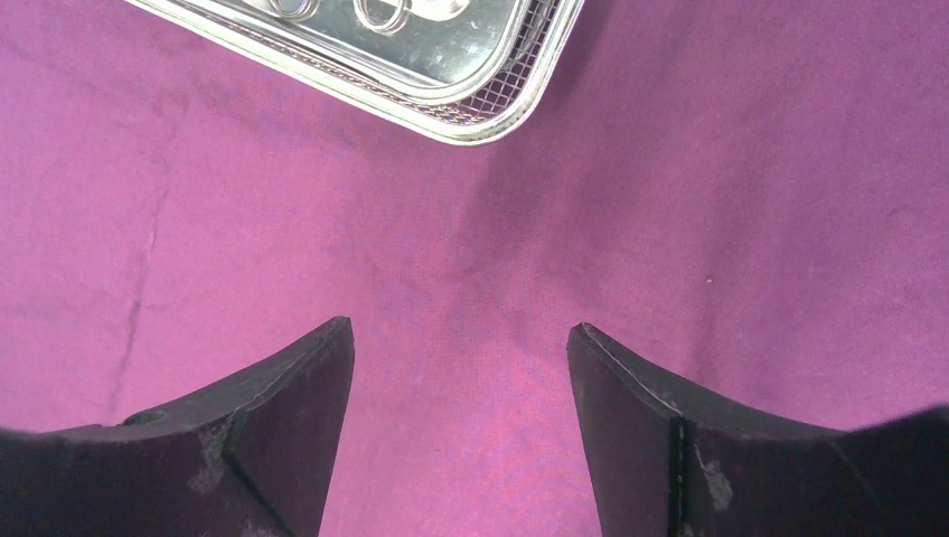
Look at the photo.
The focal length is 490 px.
Is the purple cloth at [703, 212] positioned to the left or right of the gripper in this frame? right
How far is the purple cloth at [703, 212] beyond where the jaws currently end, along the gripper axis? ~7.2 cm
